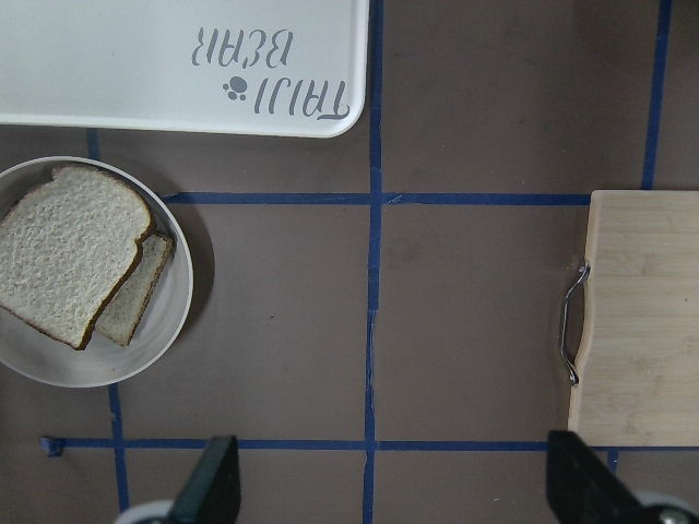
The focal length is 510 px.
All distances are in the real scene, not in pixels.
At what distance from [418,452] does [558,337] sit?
172 mm

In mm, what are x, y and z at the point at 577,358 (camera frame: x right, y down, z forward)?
(206, 88, 465)

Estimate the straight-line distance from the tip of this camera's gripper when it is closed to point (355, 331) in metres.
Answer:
0.309

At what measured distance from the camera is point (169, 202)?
44.7 centimetres

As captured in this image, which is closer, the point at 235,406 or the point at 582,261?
the point at 582,261

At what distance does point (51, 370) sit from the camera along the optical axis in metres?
0.455

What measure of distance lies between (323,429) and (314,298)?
0.130 meters

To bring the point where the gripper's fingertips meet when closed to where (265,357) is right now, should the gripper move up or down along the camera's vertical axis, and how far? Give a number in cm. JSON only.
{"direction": "down", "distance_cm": 3.1}

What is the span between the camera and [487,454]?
0.492 metres

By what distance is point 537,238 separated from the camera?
0.451 m

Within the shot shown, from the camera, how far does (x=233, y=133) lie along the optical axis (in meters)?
0.436

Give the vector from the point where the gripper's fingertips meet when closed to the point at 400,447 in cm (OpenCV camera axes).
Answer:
(3.5, 12.1, 33.1)

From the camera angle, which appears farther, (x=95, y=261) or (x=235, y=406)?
(x=235, y=406)

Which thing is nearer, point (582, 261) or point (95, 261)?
point (95, 261)

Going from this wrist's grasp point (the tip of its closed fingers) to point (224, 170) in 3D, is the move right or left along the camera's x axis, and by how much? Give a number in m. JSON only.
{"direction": "left", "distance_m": 0.122}

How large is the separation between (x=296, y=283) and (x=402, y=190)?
0.126m

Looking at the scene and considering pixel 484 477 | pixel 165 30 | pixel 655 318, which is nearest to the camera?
pixel 165 30

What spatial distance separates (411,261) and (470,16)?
209 mm

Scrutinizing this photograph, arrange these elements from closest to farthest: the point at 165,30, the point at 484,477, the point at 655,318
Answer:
the point at 165,30 → the point at 655,318 → the point at 484,477

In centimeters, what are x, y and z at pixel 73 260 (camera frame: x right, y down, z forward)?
(-23.2, -0.1, 42.3)

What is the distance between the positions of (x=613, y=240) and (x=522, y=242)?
0.243 feet

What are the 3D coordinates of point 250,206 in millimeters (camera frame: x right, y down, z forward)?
(-89, -49, 447)

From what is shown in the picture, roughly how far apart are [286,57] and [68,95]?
0.618 ft

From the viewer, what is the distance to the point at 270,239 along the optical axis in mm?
452

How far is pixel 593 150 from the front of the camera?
17.14 inches

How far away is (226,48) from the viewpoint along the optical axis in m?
0.420

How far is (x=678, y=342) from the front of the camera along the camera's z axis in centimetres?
45.0
